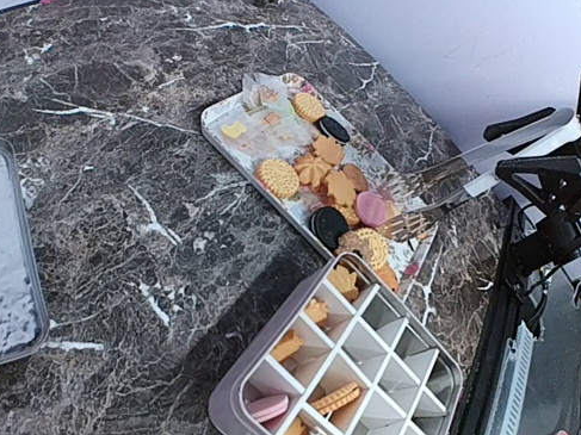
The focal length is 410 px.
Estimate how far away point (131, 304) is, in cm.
29.2
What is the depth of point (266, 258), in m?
0.381
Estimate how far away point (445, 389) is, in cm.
38.0
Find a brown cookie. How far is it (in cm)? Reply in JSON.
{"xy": [327, 148], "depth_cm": 47.1}
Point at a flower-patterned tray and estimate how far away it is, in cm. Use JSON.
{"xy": [407, 255], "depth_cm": 49.6}
